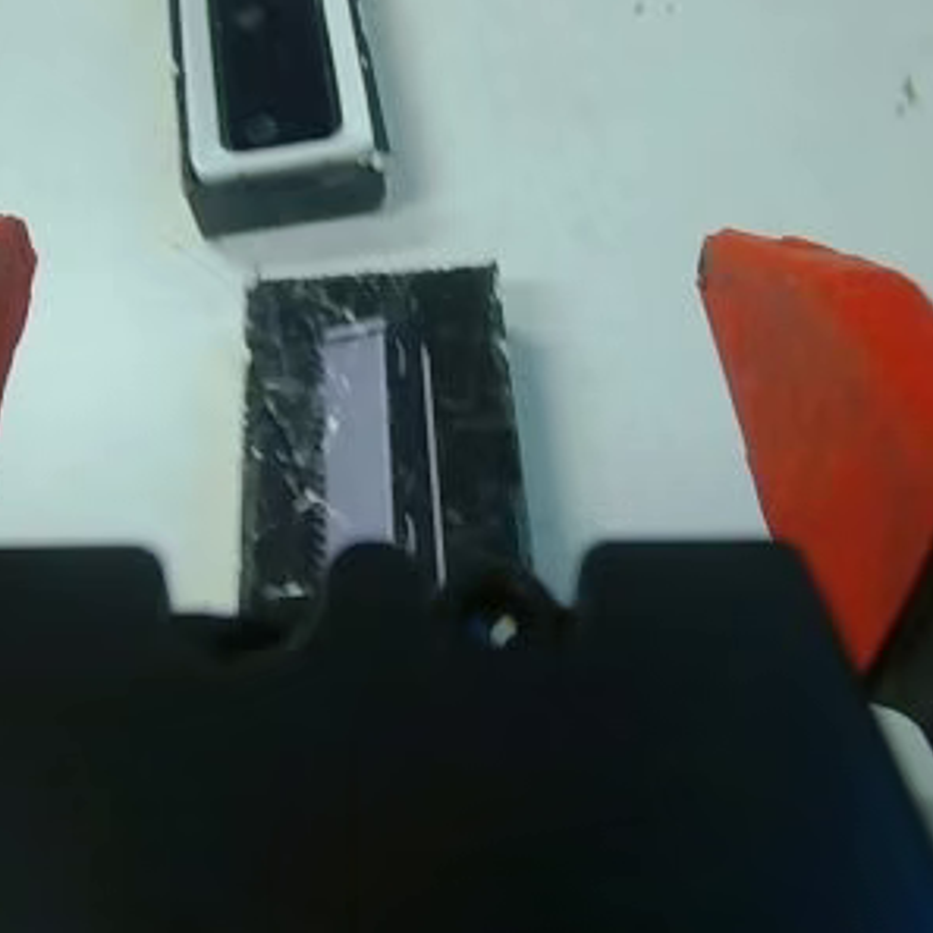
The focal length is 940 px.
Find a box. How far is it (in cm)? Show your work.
Pixel: (274, 183)
Edges: (175, 62), (361, 32)
Size in the image = sqrt((361 - 175)^2 + (62 - 32)^2) = 188 px
Physical size: about 5.0 cm
Depth = focal length * physical size / size in the image = 940 * 5.0 / 188 = 25.0 cm
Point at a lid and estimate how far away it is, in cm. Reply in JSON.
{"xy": [365, 438], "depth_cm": 18.9}
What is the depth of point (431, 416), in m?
0.190
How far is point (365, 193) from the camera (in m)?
0.246
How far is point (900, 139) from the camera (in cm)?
24.9
